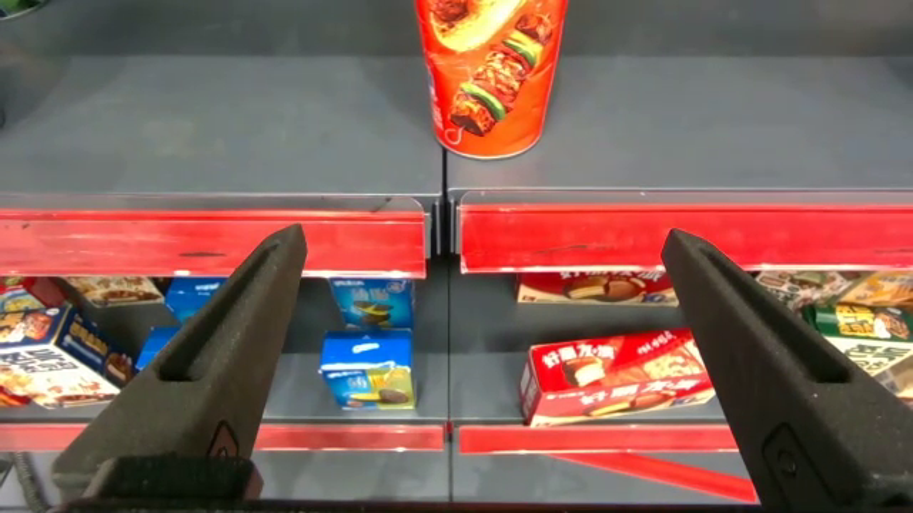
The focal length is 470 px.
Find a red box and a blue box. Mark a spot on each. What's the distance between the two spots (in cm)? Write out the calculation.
Red box: at (594, 378), depth ≈ 46.3 cm
Blue box: at (365, 358), depth ≈ 45.4 cm
Gap in the image plane ≈ 22.6 cm
Depth gap = 46.3 − 45.4 = 0.9 cm
Total distance = √(gap in the image plane² + depth gap²) = √(22.6² + 0.9²) = 22.6 cm
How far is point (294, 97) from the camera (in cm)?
30.3
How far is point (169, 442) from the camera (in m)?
0.065
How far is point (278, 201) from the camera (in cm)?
25.3
